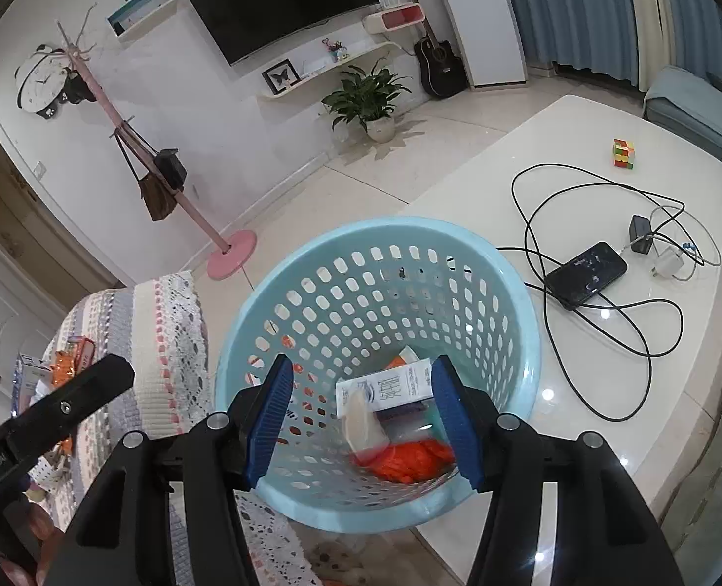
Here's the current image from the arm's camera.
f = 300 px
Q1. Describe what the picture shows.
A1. A gripper is held over a light blue perforated basket with a few items inside, in a living room with a white table holding a phone, cables and a coloured cube, and a pink coat stand, a potted plant and a guitar in the background.

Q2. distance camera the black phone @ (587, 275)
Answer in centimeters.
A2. Approximately 40 cm.

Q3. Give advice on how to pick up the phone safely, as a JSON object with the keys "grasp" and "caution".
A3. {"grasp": "Grip it gently by its two long edges and lift it slowly", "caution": "Avoid pressing on the screen, and keep clear of the cables lying around it so they don't snag"}

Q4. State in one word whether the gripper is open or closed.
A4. Open

